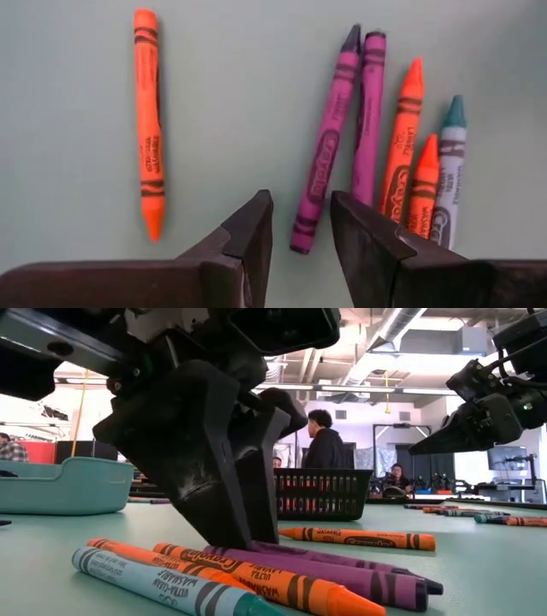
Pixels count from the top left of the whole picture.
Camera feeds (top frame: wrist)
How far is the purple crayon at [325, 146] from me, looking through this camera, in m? 0.110 m
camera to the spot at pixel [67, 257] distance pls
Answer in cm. 11.7 cm
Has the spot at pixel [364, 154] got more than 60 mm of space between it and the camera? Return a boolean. true
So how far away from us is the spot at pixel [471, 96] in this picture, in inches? 4.8 in
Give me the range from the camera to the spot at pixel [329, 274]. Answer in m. 0.120 m
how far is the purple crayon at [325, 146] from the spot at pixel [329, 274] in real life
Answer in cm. 5.6 cm
